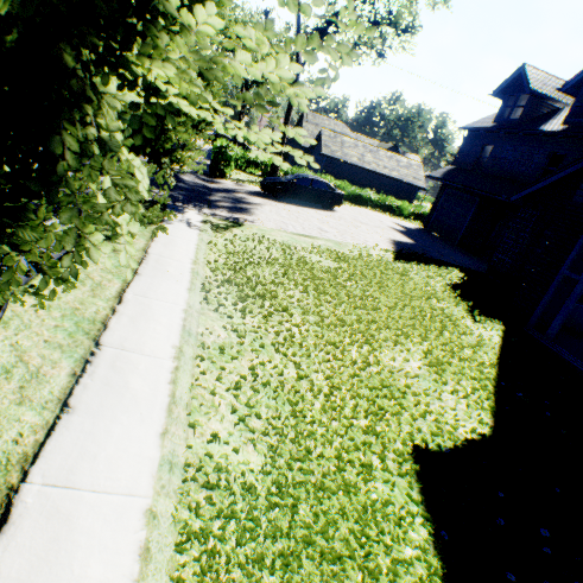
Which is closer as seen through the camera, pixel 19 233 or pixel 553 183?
pixel 19 233

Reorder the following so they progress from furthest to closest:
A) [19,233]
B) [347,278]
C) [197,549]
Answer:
[347,278]
[197,549]
[19,233]

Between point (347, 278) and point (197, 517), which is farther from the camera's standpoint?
point (347, 278)

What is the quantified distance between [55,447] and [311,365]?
440 centimetres

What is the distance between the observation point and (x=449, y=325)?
10.6m

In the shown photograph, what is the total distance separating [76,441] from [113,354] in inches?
61.6

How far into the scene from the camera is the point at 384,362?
7.95 m

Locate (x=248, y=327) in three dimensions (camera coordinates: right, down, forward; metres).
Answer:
(-0.89, 0.70, 7.77)

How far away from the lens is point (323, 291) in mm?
10405

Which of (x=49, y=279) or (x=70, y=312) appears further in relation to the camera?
(x=70, y=312)

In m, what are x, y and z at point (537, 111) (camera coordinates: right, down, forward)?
(13.52, -10.05, 21.49)

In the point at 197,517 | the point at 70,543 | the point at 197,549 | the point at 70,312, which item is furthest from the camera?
the point at 70,312

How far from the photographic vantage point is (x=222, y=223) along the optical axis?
46.3 ft

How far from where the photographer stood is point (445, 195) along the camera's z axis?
25841mm

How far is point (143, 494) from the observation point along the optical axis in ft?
12.5

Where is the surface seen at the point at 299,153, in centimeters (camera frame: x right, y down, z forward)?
(3, -62, 167)

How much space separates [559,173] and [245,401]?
50.1 ft

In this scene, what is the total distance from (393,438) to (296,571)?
2693 mm

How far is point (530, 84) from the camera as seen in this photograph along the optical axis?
67.2ft

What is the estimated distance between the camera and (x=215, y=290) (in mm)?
8736

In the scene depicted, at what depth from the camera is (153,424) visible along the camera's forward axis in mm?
4607

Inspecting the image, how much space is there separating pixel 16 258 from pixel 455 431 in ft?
21.9

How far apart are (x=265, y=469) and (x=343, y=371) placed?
2.98 m
